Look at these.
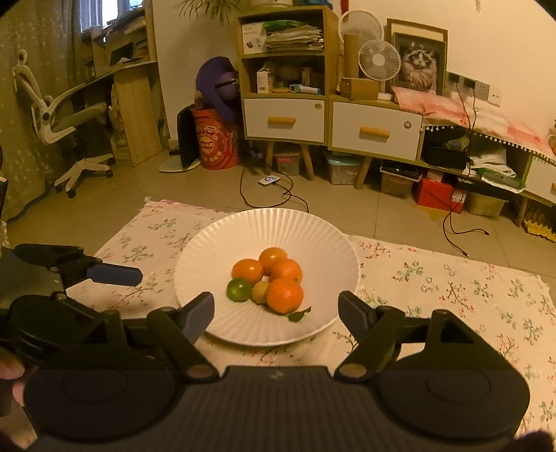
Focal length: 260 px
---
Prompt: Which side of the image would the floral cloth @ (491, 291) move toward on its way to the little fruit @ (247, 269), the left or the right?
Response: left

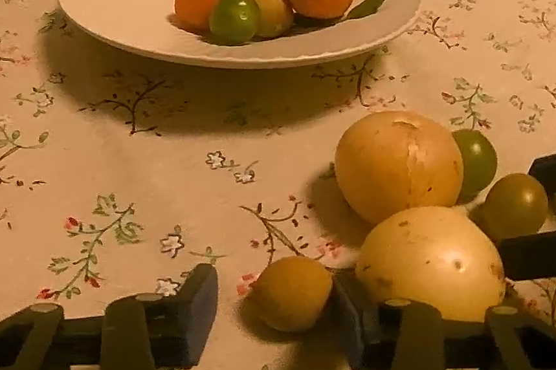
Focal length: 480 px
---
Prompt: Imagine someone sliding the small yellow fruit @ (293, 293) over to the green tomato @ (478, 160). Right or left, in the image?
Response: right

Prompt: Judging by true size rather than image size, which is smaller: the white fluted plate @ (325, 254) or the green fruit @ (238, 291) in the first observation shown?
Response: the green fruit

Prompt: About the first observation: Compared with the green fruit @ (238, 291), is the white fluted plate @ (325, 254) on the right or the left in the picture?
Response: right

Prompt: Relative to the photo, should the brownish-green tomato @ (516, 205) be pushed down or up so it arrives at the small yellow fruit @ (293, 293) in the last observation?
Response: down

